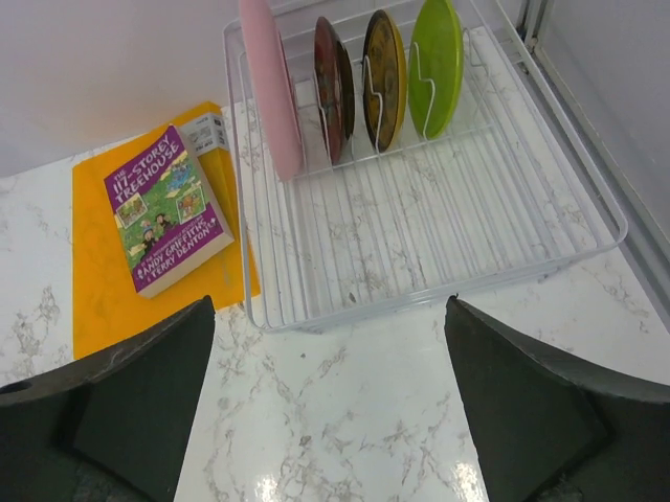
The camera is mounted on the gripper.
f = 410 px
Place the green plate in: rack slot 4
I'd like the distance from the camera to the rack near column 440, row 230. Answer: ~46.0 centimeters.
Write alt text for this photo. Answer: A gripper reaches toward a white wire rack holding colourful plates and a pink board, with a purple-covered book on an orange mat beside it.
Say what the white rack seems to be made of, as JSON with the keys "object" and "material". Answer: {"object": "white rack", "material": "coated metal wire"}
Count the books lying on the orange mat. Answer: There is one book on the mat.
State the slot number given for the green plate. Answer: Slot 4
